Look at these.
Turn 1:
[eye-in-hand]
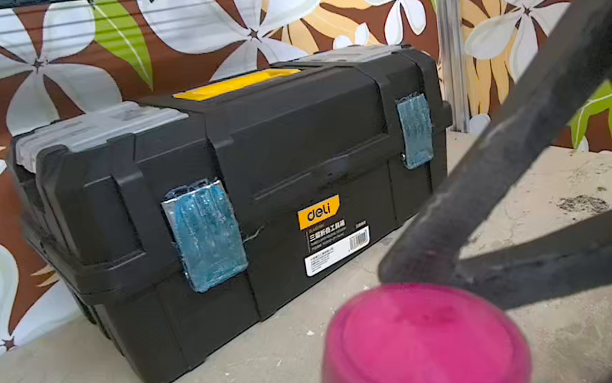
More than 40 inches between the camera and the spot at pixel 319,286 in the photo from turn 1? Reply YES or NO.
NO.
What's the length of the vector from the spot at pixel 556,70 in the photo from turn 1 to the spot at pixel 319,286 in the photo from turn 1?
16.6 inches.
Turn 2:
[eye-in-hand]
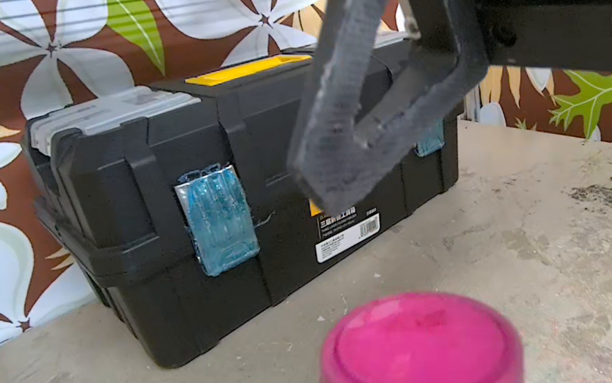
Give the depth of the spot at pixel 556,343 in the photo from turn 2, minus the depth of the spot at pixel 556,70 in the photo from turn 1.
9.5 inches.
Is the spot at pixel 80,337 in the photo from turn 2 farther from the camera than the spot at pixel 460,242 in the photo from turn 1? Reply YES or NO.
YES.
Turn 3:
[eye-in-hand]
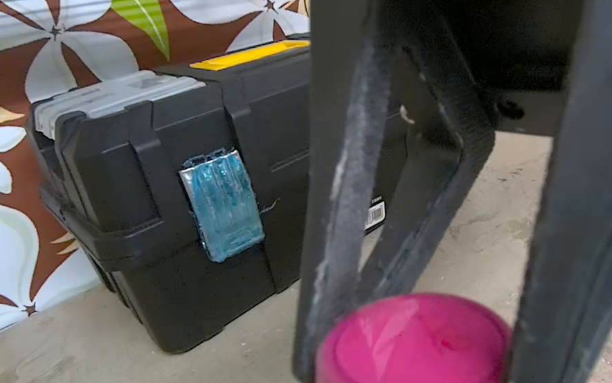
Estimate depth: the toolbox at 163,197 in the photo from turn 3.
14.2 inches.
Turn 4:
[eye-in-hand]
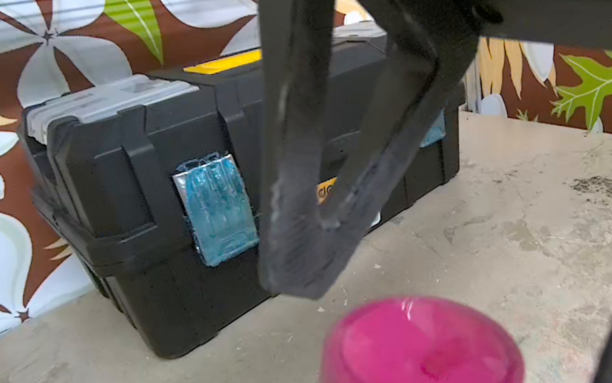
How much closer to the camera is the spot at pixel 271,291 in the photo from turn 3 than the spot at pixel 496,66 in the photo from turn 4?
13.6 inches.
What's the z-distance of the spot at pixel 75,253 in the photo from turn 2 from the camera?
15.7 inches.
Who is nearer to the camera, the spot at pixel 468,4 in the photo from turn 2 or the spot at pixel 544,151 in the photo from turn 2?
The spot at pixel 468,4 in the photo from turn 2.
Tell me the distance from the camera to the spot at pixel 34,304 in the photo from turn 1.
22.6 inches.
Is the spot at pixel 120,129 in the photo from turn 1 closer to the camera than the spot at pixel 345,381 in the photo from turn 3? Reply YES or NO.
NO.
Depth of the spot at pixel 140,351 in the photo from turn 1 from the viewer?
15.5 inches.
